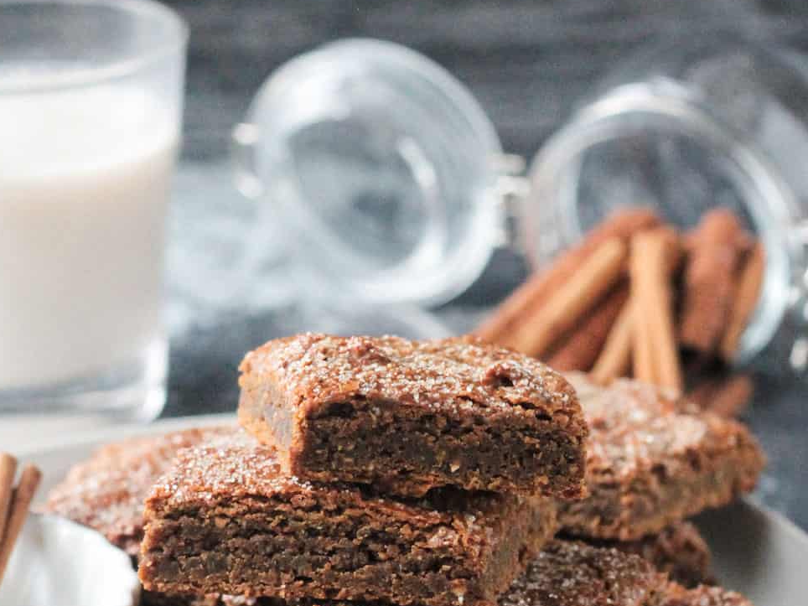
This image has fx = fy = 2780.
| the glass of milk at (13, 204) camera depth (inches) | 25.3 |
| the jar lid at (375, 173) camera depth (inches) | 29.7 |
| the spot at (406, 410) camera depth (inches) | 19.1 |
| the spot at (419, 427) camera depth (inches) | 19.1 |
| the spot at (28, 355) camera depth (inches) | 26.0 |
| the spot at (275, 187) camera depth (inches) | 29.9 |
